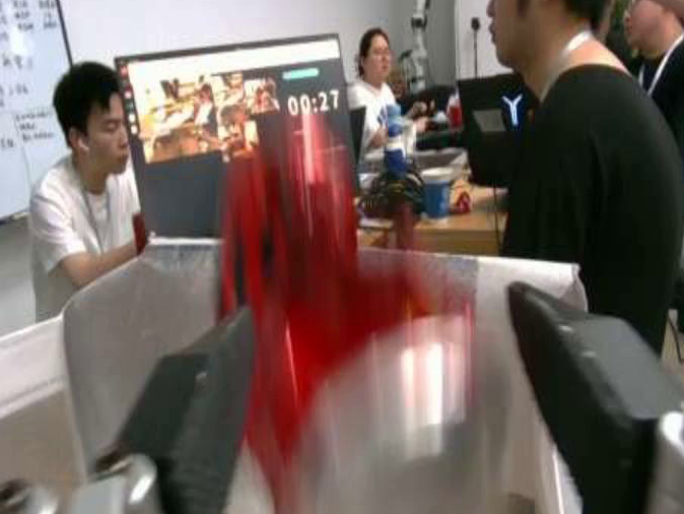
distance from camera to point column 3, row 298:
2.3 m
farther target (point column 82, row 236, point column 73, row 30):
Point column 73, row 30
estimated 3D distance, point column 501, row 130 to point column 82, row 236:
1.3 m
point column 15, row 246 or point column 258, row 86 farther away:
Point column 15, row 246
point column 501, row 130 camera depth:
1.4 m
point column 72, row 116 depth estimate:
1.5 m
